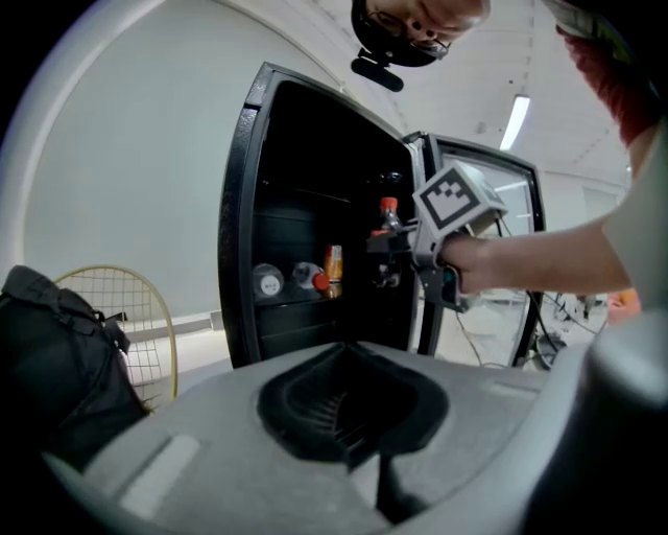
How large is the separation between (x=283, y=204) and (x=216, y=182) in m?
0.415

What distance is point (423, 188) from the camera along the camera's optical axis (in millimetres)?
154

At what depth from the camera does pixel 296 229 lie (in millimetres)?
493

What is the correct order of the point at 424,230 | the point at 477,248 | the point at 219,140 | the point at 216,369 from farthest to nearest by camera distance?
the point at 219,140 > the point at 216,369 > the point at 424,230 > the point at 477,248

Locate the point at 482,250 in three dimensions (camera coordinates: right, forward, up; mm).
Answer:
(150, 129, 15)

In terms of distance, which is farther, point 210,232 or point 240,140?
point 210,232

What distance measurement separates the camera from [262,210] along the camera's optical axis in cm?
42.9

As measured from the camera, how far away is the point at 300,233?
50.0 centimetres

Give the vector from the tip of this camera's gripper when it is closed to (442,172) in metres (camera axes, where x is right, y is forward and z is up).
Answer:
(0.100, 0.023, 0.149)

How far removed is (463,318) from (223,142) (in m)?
2.168

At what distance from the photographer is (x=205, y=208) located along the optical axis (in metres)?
0.532

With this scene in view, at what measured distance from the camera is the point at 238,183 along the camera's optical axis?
0.145 m

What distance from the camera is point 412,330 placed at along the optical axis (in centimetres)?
35.4

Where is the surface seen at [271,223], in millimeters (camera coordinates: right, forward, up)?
(-202, 448, 126)

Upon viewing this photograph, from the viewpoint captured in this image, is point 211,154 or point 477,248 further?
point 211,154

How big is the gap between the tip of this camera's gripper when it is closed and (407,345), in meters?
0.333

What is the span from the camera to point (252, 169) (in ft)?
0.498

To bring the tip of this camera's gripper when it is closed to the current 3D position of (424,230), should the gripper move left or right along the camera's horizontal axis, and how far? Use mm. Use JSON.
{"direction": "right", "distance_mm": 92}

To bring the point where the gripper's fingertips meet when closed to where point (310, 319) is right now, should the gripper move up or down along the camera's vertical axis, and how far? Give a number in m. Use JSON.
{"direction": "down", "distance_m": 0.130}

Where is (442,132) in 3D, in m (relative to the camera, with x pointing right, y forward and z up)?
(1.671, 1.800, 2.139)

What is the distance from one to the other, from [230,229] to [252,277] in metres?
0.058

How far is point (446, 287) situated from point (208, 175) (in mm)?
882

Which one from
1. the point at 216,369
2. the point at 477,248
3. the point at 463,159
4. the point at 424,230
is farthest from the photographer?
the point at 216,369

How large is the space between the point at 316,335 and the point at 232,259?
0.453 meters

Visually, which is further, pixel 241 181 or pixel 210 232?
pixel 210 232

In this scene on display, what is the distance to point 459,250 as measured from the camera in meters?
0.145
